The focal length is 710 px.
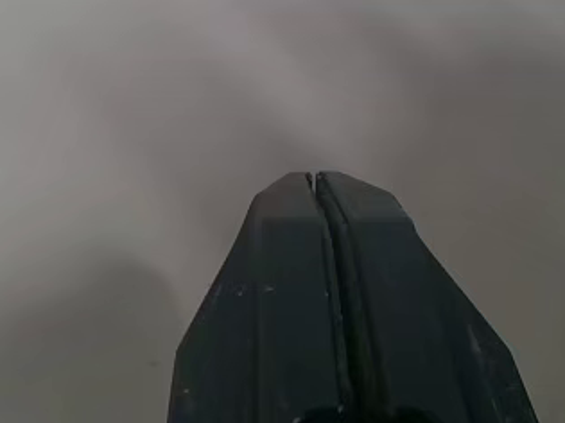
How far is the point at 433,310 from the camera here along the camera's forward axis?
6.7 cm

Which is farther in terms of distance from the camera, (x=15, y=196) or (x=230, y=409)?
(x=15, y=196)

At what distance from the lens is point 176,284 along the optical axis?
0.124 meters

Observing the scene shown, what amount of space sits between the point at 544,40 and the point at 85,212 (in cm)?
16.1

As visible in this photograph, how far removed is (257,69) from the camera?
0.162 metres

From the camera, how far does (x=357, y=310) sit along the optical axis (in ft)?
0.216

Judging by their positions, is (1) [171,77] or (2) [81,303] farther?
(1) [171,77]

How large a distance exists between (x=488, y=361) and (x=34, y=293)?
0.075 meters

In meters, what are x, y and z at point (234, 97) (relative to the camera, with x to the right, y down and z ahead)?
(-0.011, -0.025, 0.154)

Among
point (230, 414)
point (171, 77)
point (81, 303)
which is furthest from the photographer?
point (171, 77)

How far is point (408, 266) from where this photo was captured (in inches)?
2.77

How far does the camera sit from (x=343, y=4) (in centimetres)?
18.9

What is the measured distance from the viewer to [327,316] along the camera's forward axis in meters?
0.066

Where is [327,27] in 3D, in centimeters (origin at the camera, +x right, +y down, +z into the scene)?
(1.2, -4.8, 18.0)

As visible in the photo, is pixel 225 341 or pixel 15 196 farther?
pixel 15 196

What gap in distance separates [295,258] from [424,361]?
0.052 ft

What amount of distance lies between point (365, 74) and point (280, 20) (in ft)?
0.082

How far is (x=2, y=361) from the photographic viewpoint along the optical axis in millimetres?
106

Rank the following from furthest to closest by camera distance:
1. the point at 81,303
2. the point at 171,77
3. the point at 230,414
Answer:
the point at 171,77 → the point at 81,303 → the point at 230,414

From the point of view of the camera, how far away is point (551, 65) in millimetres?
214

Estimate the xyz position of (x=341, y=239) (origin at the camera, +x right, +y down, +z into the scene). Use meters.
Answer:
(0.006, 0.003, 0.073)
